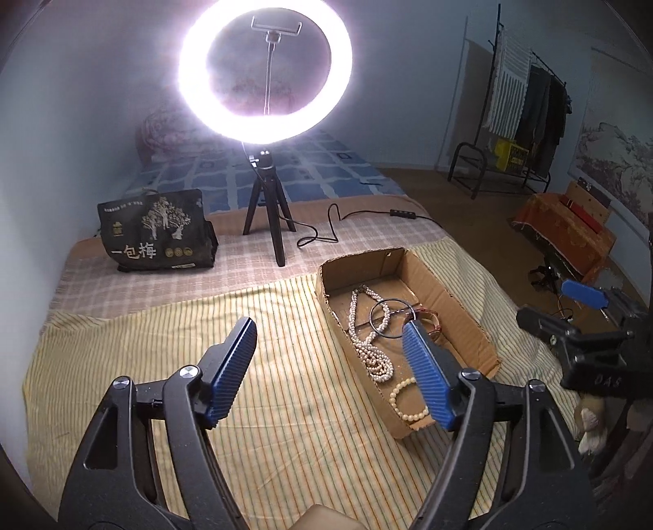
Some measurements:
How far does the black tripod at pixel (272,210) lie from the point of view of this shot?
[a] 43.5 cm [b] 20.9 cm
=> [a]
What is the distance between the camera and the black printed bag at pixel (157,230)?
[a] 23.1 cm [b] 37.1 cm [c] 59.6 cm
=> [b]
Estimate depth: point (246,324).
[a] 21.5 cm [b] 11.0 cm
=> [b]
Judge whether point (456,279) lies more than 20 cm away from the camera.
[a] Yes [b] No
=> [a]
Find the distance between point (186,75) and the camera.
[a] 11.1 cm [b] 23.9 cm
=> [b]
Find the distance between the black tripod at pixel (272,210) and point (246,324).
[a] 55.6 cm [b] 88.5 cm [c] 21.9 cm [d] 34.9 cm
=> [d]
